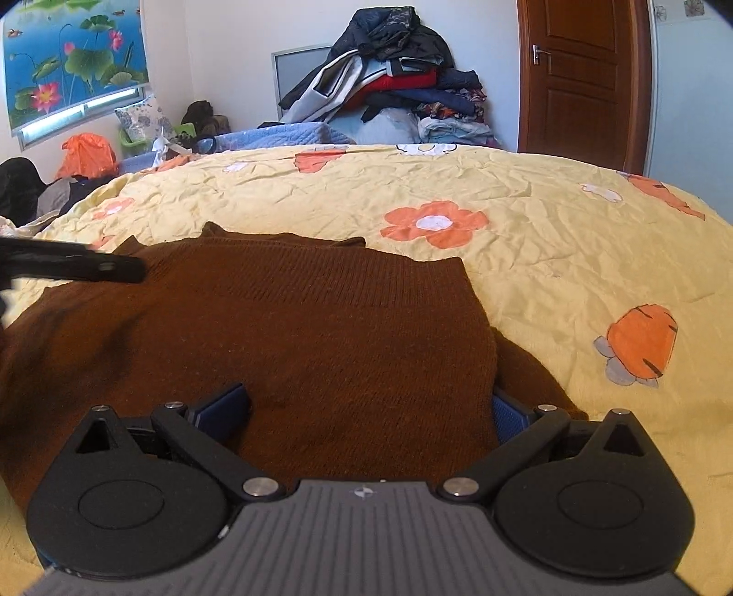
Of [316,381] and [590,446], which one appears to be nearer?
[590,446]

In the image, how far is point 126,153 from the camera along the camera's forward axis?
6.193ft

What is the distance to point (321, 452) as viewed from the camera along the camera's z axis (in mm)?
115

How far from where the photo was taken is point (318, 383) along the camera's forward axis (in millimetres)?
155

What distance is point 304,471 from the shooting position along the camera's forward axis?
0.353 ft

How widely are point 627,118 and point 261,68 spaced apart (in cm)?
290.6

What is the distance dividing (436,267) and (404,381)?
3.87 inches

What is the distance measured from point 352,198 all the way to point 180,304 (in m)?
0.23

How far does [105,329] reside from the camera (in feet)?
0.64

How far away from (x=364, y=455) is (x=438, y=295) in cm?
11.5

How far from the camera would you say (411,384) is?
14.9 cm

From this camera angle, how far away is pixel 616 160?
6.041 feet

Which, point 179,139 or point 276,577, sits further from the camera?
point 179,139

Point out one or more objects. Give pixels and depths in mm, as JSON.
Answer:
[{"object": "brown ribbed knit sweater", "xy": [293, 330], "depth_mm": 186}]

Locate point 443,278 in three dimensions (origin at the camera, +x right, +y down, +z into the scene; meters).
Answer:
(0.051, -0.019, 0.212)

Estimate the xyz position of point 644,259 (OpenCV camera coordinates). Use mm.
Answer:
(259, -45, 232)

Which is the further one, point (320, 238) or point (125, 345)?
point (320, 238)

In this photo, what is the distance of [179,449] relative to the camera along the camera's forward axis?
6.8 cm
